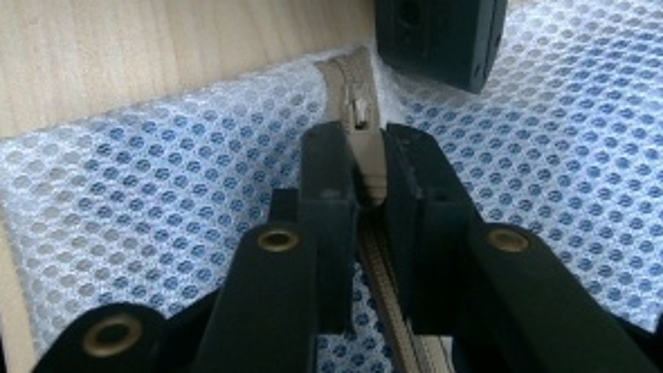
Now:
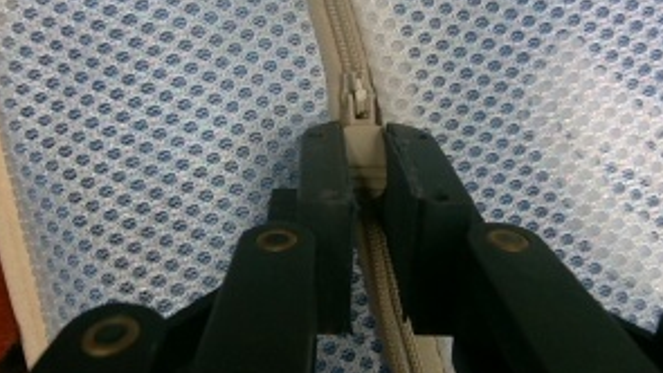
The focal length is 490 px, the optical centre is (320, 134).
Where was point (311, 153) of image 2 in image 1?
on the gripper
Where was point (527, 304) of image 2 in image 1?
on the gripper
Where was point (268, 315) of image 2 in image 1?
on the gripper
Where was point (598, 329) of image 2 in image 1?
on the gripper
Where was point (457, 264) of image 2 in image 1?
on the gripper
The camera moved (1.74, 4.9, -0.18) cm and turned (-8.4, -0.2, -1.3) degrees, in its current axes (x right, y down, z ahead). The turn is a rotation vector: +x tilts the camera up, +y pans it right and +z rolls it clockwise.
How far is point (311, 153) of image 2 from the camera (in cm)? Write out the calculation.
Match in image 1: it moves with the camera, so can't triangulate
Depth ~ 8.1 cm
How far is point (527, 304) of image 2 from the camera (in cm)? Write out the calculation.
Match in image 1: it moves with the camera, so can't triangulate
Depth ~ 5.5 cm
